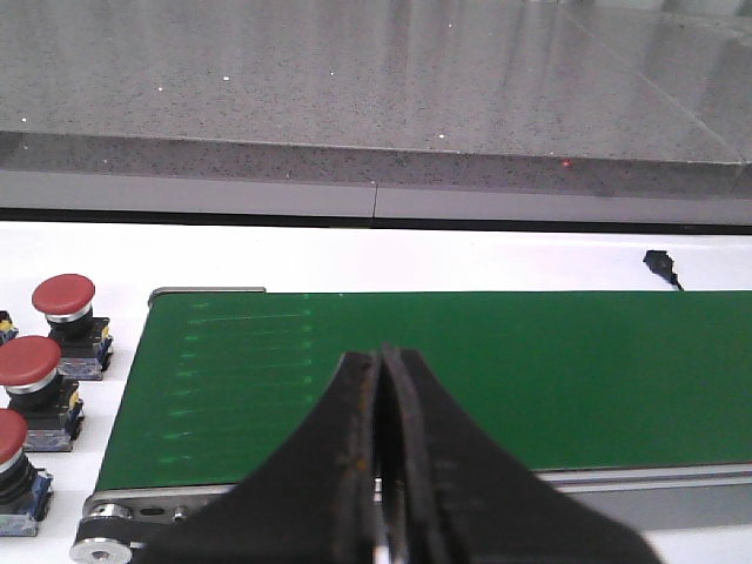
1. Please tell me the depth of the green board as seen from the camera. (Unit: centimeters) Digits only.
34.9
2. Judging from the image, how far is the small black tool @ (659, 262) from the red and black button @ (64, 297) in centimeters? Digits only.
54.0
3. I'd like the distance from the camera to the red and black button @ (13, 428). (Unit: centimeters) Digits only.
30.6
